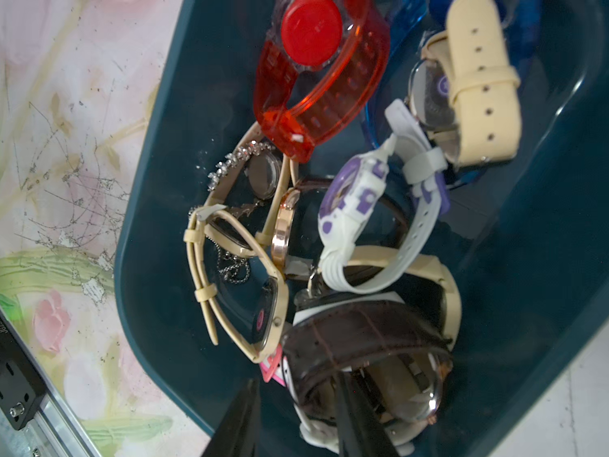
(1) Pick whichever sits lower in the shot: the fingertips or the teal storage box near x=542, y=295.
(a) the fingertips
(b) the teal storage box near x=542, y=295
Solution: a
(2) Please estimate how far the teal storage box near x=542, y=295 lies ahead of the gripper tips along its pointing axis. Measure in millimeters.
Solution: 9 millimeters
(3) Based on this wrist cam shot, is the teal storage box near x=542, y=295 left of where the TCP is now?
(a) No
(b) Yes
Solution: a
